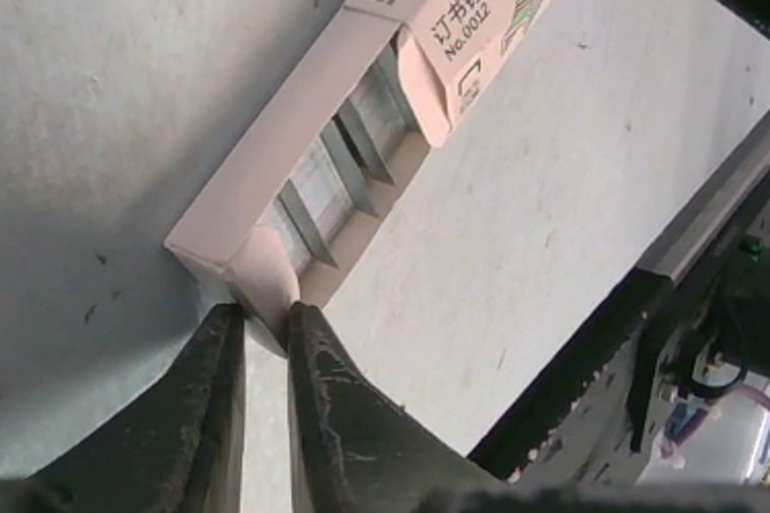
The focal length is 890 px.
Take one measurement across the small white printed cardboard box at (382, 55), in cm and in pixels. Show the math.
Real span ≈ 2.9 cm
Edge pixels: (333, 19), (463, 116)
Span in pixels = √((463 − 333)² + (116 − 19)²) = 162 px
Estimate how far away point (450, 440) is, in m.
0.26
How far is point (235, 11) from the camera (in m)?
0.14
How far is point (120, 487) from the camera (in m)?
0.07
